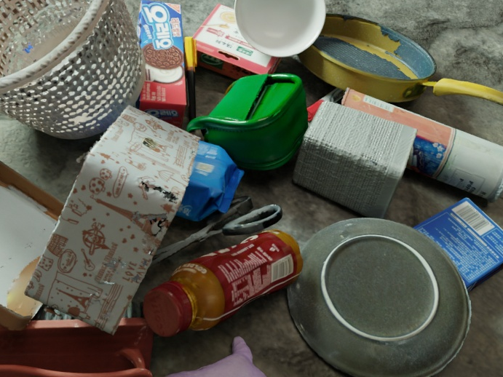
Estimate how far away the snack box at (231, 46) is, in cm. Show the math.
Edges: (213, 8), (273, 72)
Physical size parallel to the image plane ~ 11.9 cm
Apparent size = sqrt((273 - 213)**2 + (72 - 8)**2) = 88 px
Focal length ~ 670 px
Depth = focal length * physical size / apparent size = 670 * 11.9 / 88 = 90.6 cm
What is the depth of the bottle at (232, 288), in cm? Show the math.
Edges: (147, 324), (296, 241)
Physical size parallel to the image plane ~ 15.1 cm
Apparent size = sqrt((296 - 147)**2 + (324 - 241)**2) = 171 px
Depth = focal length * physical size / apparent size = 670 * 15.1 / 171 = 59.2 cm
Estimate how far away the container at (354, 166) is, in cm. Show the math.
Edges: (302, 140), (402, 175)
Physical size parallel to the image plane ~ 12.1 cm
Apparent size = sqrt((402 - 302)**2 + (175 - 140)**2) = 106 px
Depth = focal length * physical size / apparent size = 670 * 12.1 / 106 = 76.5 cm
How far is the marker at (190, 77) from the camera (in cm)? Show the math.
Edges: (189, 36), (193, 118)
Physical size parallel to the image plane ~ 10.1 cm
Apparent size = sqrt((193 - 189)**2 + (118 - 36)**2) = 82 px
Depth = focal length * physical size / apparent size = 670 * 10.1 / 82 = 82.5 cm
